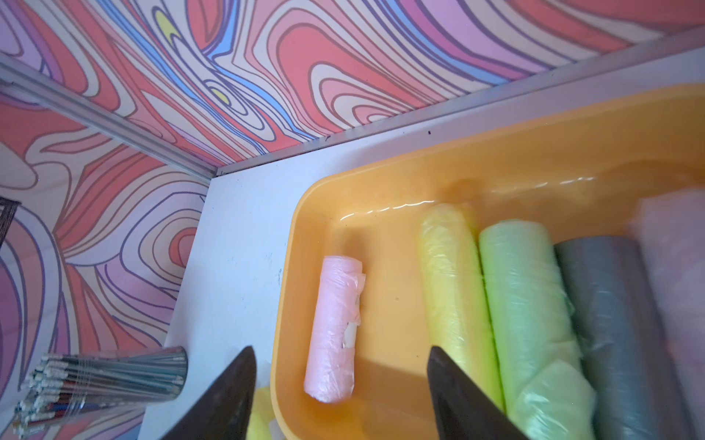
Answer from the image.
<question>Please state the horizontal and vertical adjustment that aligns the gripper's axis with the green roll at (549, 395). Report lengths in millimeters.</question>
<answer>Right: 130mm, then down: 72mm.</answer>
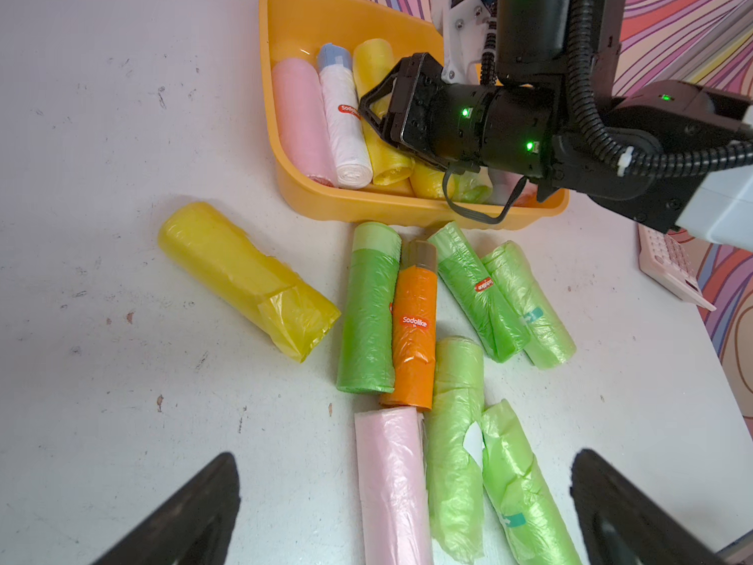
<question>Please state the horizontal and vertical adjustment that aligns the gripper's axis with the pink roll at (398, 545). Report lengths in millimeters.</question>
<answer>Left: 2mm, then down: 168mm.</answer>
